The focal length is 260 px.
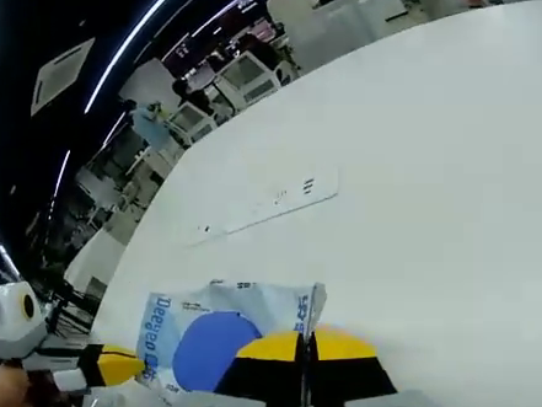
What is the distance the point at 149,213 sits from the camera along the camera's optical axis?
0.805m

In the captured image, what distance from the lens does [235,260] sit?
31.8cm

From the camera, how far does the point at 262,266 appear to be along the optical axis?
0.916ft

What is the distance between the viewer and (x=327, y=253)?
0.762 feet

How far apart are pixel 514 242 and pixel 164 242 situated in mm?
582

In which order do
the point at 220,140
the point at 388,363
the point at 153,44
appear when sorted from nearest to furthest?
the point at 388,363 → the point at 220,140 → the point at 153,44

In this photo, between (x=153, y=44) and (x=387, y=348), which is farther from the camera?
(x=153, y=44)

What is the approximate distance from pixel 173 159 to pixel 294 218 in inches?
143.01

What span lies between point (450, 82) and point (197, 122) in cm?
290.0

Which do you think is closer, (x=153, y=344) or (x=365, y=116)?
(x=153, y=344)

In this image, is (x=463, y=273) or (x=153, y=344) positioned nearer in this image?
(x=463, y=273)

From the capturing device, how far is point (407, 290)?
159mm

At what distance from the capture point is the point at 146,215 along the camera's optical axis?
819mm

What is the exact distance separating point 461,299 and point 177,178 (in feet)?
2.802

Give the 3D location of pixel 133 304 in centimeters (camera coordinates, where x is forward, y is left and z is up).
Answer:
(44.7, 28.8, -20.0)

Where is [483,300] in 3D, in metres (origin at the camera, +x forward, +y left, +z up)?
(0.115, -0.135, -0.062)

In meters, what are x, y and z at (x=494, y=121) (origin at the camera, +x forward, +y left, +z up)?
(0.189, -0.236, 0.094)

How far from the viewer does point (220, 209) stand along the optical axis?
0.444 metres

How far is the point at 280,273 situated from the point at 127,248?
2.237ft

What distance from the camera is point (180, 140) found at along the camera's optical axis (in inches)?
136.41

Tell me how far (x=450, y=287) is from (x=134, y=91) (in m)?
5.892

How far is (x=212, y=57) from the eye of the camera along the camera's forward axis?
2920 mm

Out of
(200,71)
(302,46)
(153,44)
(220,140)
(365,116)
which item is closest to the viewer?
(365,116)
